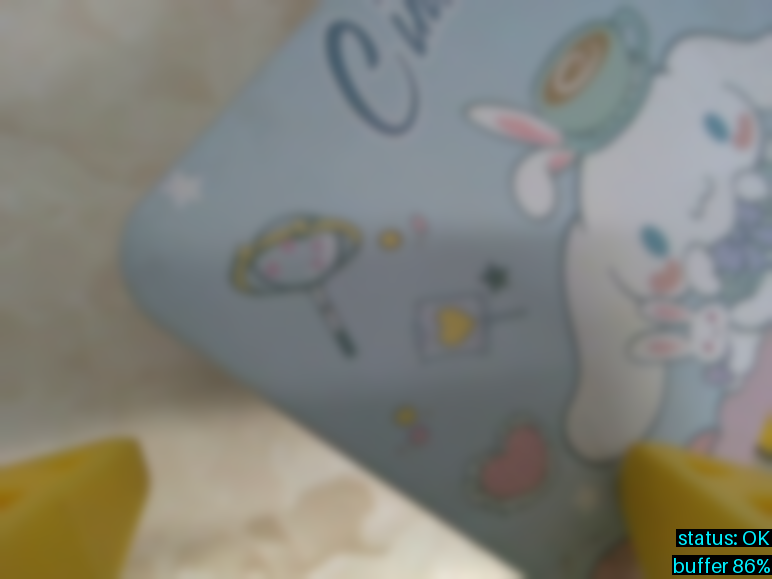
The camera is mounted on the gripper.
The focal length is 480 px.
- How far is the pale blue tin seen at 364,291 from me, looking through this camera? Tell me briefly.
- Around 8.1 cm.
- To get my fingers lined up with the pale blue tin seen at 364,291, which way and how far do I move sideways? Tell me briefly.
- 0.3 cm to the left, roughly.
